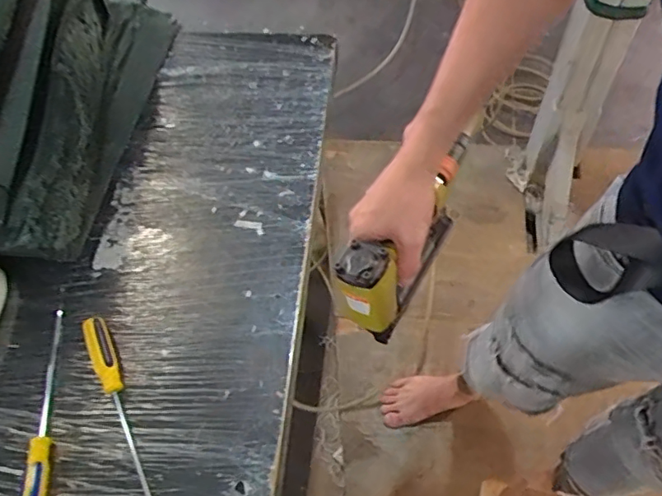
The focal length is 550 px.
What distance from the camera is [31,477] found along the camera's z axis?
0.685m

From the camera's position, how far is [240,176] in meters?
0.925

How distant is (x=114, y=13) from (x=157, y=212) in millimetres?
461

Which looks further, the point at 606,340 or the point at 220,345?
the point at 220,345

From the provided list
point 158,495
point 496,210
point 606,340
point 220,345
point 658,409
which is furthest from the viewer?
point 496,210

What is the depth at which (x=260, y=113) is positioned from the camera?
1006 millimetres

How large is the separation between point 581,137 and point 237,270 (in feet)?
2.905

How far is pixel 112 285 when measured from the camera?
851mm

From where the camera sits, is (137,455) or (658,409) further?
(137,455)

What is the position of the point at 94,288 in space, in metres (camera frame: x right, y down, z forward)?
(-0.366, 0.063, 0.850)

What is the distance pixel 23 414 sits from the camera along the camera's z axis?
752 millimetres

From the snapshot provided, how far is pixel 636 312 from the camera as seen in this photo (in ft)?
1.423

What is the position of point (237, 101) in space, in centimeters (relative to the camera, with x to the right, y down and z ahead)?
(-17.4, -27.3, 102.7)

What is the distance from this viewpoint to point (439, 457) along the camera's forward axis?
1.132 m

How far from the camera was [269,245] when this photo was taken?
851 mm

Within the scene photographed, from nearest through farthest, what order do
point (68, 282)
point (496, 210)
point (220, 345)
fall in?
point (220, 345) < point (68, 282) < point (496, 210)

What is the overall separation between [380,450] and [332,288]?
40.4 centimetres

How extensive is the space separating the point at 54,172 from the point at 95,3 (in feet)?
1.304

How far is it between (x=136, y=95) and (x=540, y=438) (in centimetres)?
105.9

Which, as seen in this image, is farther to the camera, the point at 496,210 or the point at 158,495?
the point at 496,210

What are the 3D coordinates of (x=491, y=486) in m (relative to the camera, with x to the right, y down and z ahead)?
(0.135, 0.201, 0.450)

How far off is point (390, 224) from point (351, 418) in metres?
0.781

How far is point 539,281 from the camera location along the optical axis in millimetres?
544
